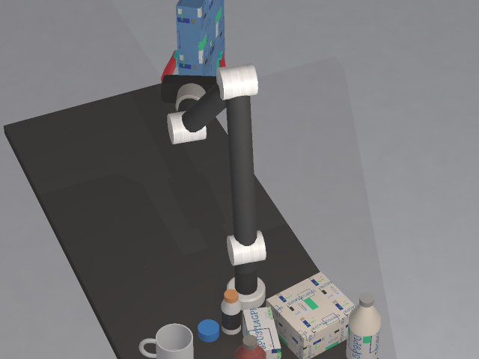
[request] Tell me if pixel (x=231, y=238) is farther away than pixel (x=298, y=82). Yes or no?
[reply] no
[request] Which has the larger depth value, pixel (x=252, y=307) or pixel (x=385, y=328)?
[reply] pixel (x=385, y=328)
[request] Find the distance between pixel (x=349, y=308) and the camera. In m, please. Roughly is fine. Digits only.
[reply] 3.1
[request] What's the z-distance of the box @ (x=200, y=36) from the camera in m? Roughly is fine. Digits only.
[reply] 3.3
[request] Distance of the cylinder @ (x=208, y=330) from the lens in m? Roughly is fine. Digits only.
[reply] 3.2
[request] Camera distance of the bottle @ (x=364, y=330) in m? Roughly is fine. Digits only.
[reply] 3.0
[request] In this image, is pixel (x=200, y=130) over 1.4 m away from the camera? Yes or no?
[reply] yes
